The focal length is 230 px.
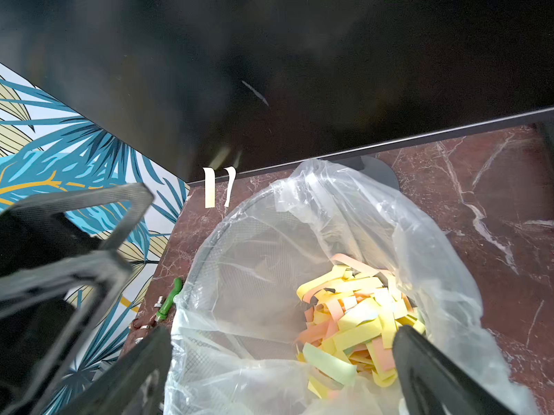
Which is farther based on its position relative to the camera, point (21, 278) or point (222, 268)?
point (222, 268)

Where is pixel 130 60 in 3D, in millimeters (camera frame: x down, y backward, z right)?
(-153, -260, -164)

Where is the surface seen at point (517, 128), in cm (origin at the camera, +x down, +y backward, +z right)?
(-12.8, -39.3, 41.7)

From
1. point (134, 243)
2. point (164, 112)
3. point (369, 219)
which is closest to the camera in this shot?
point (369, 219)

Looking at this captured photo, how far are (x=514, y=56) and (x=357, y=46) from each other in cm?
12.8

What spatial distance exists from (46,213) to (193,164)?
0.296m

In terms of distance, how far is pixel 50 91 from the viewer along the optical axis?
1.081 feet

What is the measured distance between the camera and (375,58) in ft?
0.692

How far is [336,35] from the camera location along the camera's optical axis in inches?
7.87

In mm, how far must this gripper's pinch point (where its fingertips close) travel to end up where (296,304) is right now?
295

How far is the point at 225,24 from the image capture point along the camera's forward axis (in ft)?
0.685

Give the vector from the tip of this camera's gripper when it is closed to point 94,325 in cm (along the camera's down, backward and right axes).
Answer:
(0.1, -1.3, -8.6)

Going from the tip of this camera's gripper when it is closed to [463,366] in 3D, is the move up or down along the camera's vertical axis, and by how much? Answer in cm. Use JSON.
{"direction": "down", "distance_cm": 2.3}

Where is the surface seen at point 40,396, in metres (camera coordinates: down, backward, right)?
(0.075, -0.103, -0.101)

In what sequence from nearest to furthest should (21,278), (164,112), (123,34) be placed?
(21,278)
(123,34)
(164,112)

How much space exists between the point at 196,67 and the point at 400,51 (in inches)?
8.04

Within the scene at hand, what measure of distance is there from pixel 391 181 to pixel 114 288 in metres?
0.465

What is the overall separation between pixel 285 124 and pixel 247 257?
0.166m

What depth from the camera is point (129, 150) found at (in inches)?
29.50

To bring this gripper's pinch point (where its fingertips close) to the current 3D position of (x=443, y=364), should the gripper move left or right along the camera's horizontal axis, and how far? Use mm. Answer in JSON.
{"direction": "right", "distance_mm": 49}

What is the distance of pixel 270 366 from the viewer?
0.238 meters

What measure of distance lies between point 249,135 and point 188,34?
13.5 centimetres

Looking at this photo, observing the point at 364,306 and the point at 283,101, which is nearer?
the point at 283,101

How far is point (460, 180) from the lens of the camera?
404 millimetres

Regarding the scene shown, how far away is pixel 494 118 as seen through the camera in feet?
0.788

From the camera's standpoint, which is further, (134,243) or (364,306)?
(134,243)

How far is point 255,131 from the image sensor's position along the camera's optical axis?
12.85 inches
